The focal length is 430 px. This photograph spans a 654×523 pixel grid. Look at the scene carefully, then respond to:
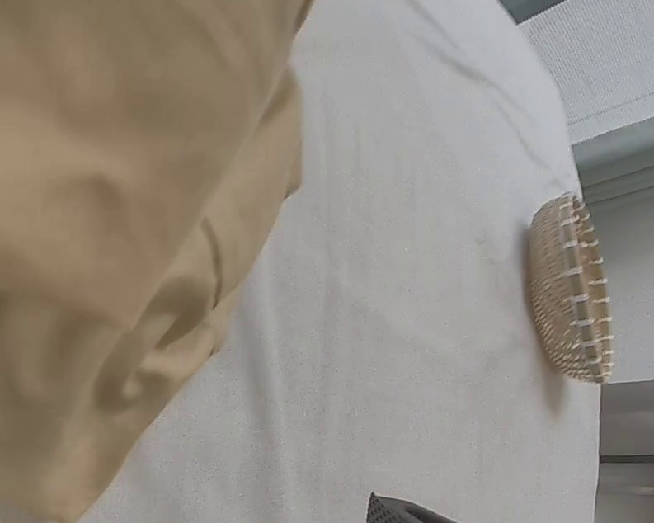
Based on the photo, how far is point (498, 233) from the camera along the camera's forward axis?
21.68 inches

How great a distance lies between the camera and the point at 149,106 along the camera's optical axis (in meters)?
0.062

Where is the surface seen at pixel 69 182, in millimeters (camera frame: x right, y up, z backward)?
(-38, 13, -56)

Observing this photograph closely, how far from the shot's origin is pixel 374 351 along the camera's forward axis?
1.024 feet

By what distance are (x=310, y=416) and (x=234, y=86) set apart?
0.217 m

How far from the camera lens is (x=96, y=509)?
0.143 metres

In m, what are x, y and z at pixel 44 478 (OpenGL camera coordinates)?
(-0.083, -0.069, -0.101)

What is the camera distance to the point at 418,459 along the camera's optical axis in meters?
0.336

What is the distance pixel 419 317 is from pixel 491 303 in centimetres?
16.5

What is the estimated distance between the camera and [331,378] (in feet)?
0.895

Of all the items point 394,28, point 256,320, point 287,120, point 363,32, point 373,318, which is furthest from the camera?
point 394,28

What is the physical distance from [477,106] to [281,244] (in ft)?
1.580

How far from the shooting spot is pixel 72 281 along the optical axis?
0.062 metres

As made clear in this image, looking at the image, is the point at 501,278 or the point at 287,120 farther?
the point at 501,278

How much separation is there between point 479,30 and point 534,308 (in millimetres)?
552

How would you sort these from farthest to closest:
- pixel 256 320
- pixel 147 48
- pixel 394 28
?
pixel 394 28 → pixel 256 320 → pixel 147 48

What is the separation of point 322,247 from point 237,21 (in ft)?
0.737

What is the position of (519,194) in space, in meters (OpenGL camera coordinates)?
(0.300, 0.102, -0.675)

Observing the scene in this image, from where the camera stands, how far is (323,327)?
275 millimetres

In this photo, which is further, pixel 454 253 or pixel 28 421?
pixel 454 253

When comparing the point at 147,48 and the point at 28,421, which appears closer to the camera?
the point at 147,48

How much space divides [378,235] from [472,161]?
0.262 metres

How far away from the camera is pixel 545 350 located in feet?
1.938
